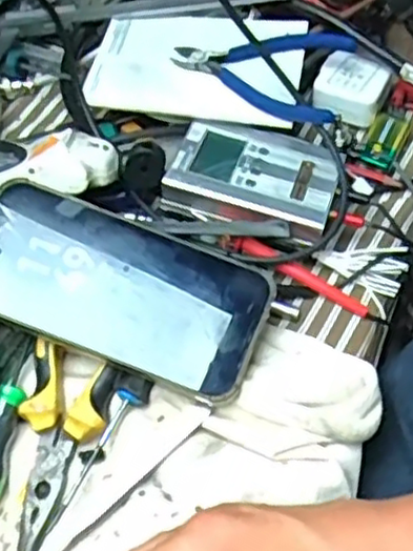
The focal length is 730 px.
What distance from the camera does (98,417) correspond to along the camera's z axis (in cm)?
37.7

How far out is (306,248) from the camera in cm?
44.1

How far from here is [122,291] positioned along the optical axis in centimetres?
39.3

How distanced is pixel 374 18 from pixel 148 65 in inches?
7.28

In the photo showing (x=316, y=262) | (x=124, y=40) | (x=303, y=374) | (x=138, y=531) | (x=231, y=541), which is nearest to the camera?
(x=231, y=541)

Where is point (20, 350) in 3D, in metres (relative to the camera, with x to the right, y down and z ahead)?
(-0.103, 0.042, 0.412)

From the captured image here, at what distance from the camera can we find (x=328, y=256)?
1.477ft

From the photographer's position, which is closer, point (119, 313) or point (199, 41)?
point (119, 313)

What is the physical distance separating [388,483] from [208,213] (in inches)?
7.63

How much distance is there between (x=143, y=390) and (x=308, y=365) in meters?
0.09

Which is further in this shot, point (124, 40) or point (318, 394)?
point (124, 40)

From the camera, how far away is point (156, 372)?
0.38 meters

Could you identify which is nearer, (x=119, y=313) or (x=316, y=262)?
(x=119, y=313)

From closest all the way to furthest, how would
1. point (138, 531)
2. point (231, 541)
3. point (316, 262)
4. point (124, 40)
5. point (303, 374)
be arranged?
point (231, 541) → point (138, 531) → point (303, 374) → point (316, 262) → point (124, 40)

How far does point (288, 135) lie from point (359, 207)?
0.07 m

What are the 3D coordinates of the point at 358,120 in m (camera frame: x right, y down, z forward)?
(0.106, -0.108, 0.502)

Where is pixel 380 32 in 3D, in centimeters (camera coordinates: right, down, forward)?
(13.3, -18.5, 54.8)

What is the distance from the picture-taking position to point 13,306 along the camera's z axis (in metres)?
0.39

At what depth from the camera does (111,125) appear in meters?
0.50

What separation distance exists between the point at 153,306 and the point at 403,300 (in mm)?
221

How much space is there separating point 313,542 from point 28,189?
0.25m

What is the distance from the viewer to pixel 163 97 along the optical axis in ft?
1.55

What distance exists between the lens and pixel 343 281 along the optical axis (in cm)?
44.7
